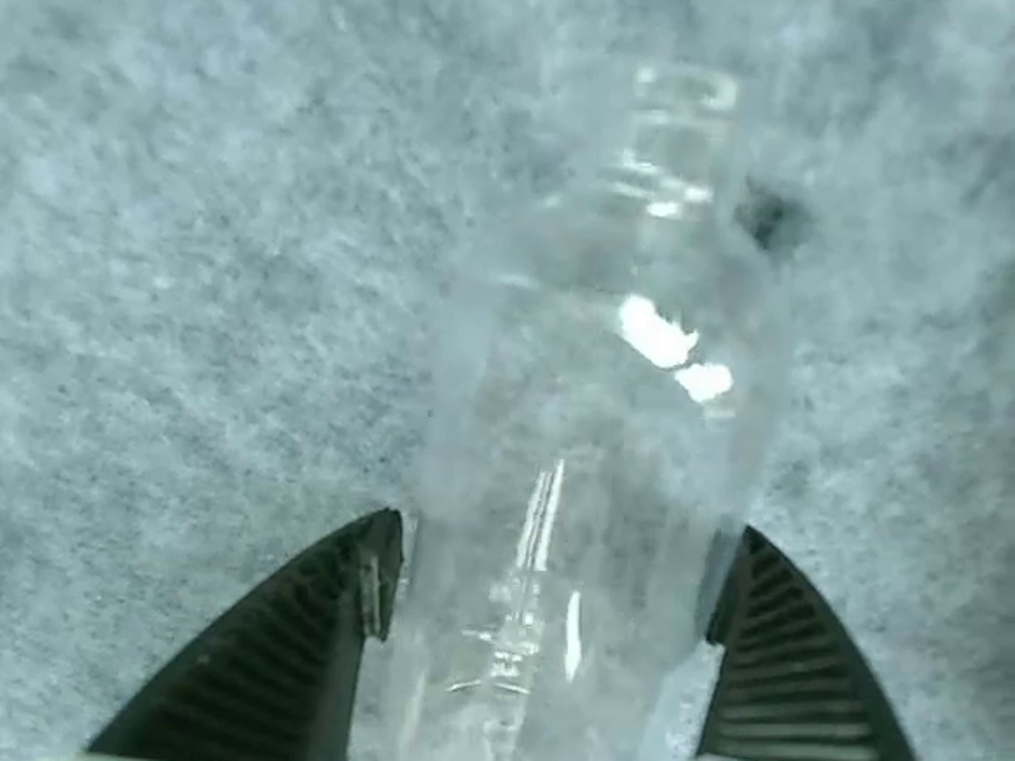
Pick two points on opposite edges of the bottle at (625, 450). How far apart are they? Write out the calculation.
Real size ≈ 4.9 cm
Opposite edges: (433, 417), (755, 473)
Size in the image = √((755 - 433)² + (473 - 417)²) = 327 px
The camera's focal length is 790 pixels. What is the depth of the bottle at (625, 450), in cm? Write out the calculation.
Depth = focal length · real size / size in the image = 790 · 4.9 / 327 = 11.8 cm
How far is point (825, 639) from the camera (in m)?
0.094
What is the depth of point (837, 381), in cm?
11.6
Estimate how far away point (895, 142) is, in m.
0.101
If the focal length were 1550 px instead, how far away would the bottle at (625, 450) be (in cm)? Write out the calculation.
Depth = focal length · real size / size in the image = 1550 · 4.9 / 327 = 23.2 cm
